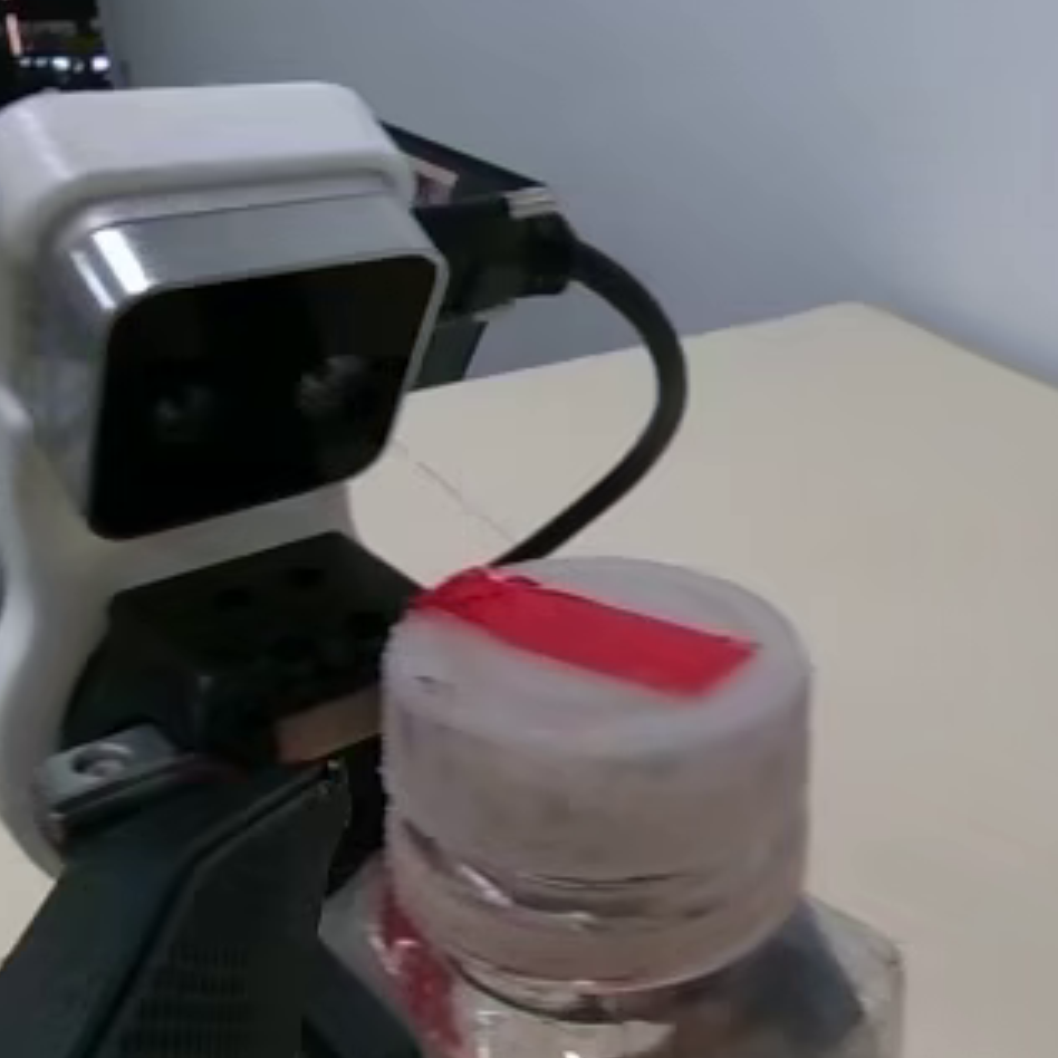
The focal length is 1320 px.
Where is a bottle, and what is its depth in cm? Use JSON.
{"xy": [604, 952], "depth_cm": 11.9}
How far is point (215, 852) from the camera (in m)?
0.079
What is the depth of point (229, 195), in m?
0.143
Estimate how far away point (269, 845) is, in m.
0.086
